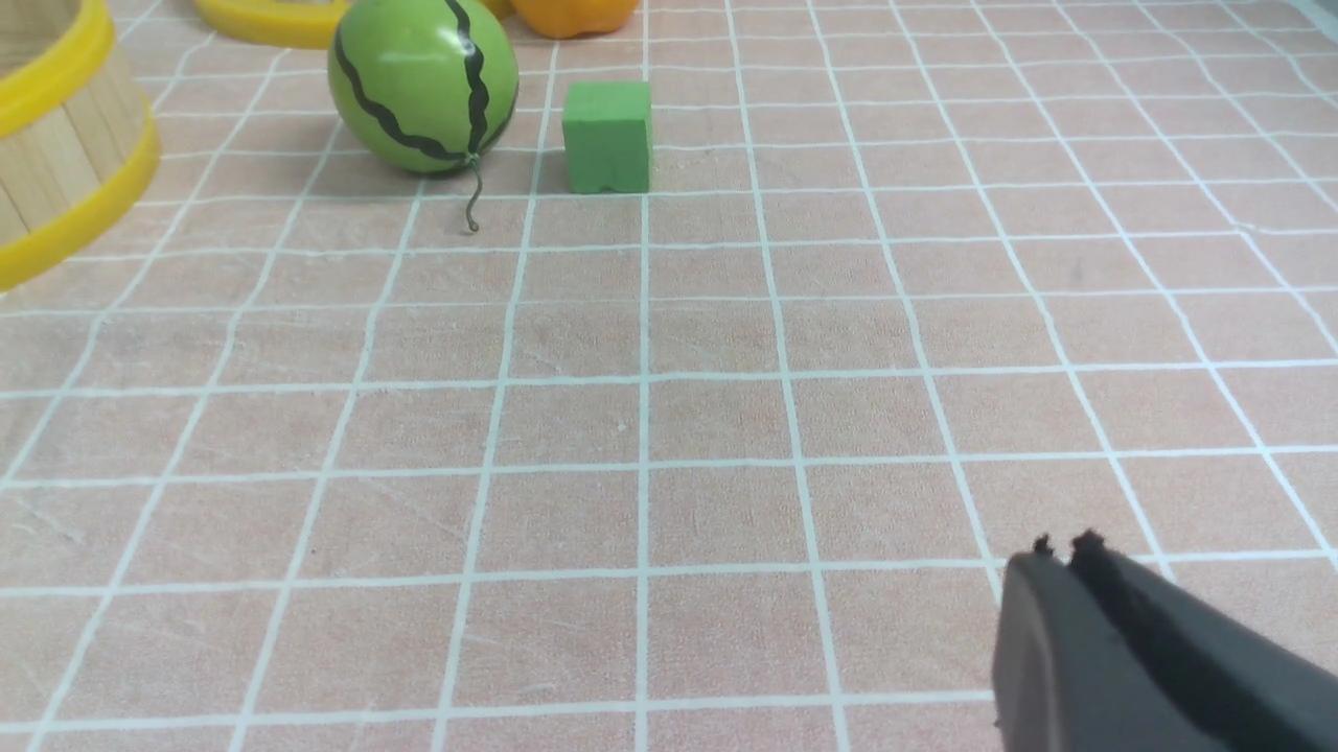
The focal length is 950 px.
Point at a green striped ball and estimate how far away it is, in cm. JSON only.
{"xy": [423, 83], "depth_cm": 37.7}
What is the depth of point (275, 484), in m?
0.29
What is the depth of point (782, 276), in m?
0.37
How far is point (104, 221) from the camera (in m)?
0.39
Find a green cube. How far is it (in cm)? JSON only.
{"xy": [607, 137], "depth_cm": 39.7}
